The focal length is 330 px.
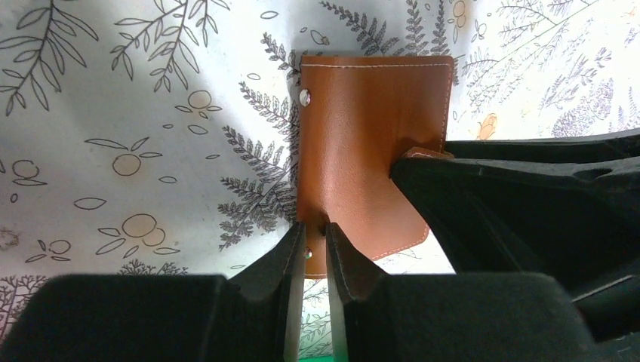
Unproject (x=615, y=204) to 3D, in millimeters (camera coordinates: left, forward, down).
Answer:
(-82, 89, 6)

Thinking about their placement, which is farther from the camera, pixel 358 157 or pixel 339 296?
pixel 358 157

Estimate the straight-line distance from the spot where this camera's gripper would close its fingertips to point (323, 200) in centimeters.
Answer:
1.2

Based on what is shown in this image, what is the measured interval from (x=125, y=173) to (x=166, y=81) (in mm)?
35

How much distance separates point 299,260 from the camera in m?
0.108

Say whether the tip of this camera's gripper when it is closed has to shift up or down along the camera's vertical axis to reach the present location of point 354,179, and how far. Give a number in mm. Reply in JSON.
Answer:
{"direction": "up", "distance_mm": 21}

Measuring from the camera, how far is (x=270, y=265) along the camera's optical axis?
0.299ft

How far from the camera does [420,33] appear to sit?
0.525ft

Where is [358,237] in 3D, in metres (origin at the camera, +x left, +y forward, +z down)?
(-0.019, 0.162, 0.027)

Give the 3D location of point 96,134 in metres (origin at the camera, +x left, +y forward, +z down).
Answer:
(0.073, 0.104, -0.016)

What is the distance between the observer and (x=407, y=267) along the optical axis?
0.226 metres

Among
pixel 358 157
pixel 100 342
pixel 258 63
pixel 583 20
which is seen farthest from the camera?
pixel 583 20

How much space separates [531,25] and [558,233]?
0.542 feet

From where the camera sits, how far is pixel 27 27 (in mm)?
88

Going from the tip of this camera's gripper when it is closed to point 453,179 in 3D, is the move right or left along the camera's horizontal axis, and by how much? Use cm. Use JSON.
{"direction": "right", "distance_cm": 5.6}

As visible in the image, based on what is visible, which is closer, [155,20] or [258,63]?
[155,20]

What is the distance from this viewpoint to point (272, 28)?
0.122 m

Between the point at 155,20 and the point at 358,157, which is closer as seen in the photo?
the point at 155,20

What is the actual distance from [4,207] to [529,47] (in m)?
0.278

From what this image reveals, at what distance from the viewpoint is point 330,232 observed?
12.7 centimetres

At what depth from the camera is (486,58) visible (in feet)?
0.633

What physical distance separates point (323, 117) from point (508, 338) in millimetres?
114

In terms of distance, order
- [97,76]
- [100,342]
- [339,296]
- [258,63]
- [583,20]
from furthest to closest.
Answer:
[583,20] → [258,63] → [97,76] → [339,296] → [100,342]

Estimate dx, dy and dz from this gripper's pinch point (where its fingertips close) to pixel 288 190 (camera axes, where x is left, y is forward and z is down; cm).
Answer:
(1.3, 0.2, -1.6)

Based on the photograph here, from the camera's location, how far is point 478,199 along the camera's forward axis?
0.126 m

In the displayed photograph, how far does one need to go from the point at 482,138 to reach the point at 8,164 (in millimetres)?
238

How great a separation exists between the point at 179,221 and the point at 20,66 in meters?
0.067
